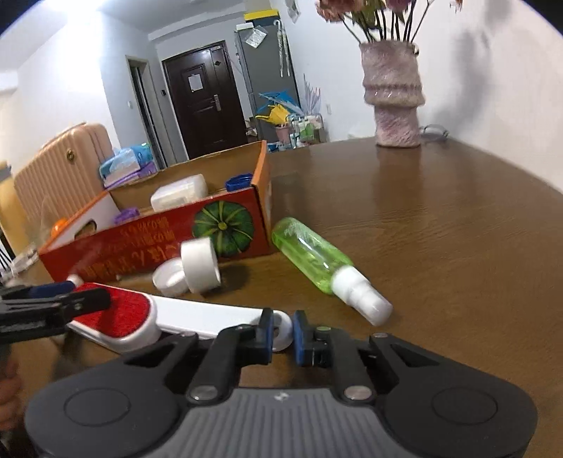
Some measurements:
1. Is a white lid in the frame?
Yes.
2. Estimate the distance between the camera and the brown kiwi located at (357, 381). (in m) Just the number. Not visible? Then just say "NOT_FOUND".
NOT_FOUND
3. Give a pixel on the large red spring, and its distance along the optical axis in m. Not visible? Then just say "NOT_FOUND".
NOT_FOUND
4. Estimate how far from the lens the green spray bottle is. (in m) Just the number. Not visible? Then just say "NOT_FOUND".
0.196
